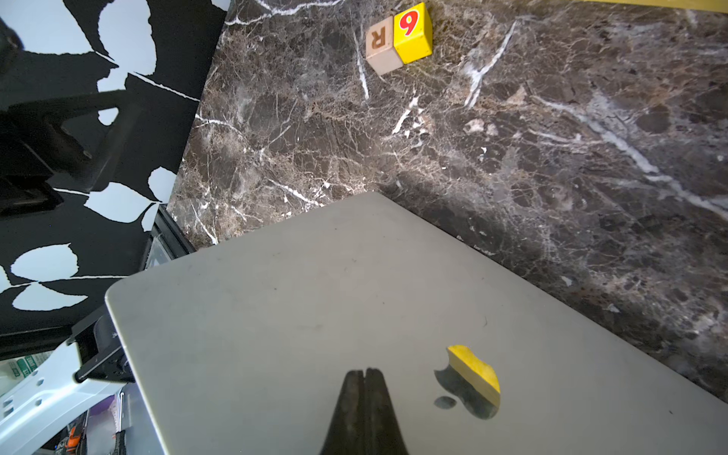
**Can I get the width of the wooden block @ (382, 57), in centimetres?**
2.9 centimeters.

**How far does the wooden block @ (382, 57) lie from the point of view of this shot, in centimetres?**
25.5 centimeters.

